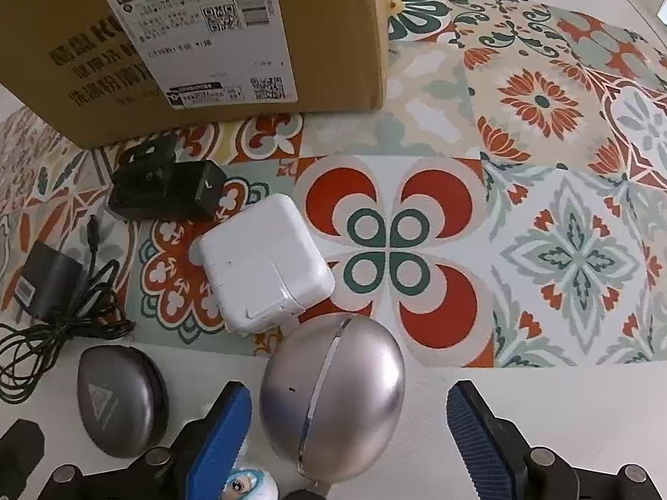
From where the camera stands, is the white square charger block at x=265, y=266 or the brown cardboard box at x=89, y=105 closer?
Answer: the white square charger block
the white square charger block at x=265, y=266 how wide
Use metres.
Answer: 0.042 metres
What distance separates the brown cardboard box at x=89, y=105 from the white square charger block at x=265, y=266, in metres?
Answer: 0.168 metres
